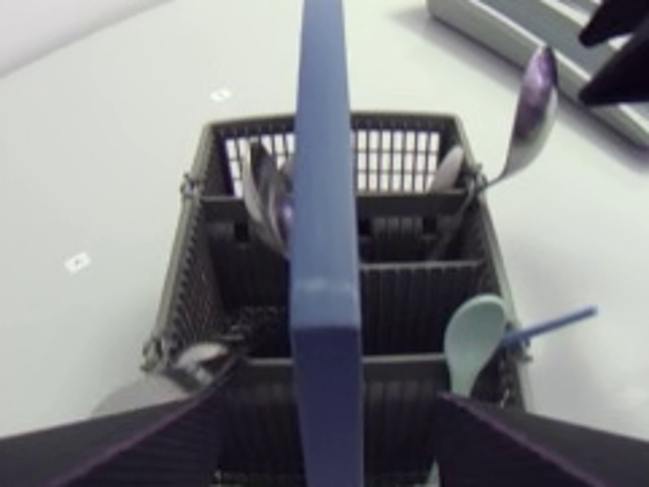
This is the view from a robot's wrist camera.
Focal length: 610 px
depth at point (448, 246) (mm): 346
camera-nearest of point (25, 230) and point (76, 332): point (76, 332)
point (39, 17) observed depth (mm): 672
real distance point (383, 437) to point (76, 332) (mm): 229
